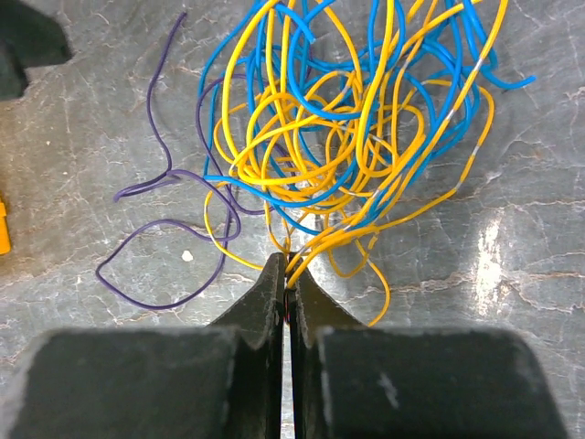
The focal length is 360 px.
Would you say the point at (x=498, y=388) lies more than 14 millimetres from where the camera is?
Yes.
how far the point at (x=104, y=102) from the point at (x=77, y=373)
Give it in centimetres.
Approx. 22.6 centimetres.
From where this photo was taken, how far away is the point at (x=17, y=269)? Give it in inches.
Approx. 10.7 inches.
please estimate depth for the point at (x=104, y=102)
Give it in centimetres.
Approx. 21.8 centimetres.
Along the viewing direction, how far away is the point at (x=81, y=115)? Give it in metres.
Approx. 0.227 metres.
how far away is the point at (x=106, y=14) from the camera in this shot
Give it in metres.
Approx. 0.209 metres.
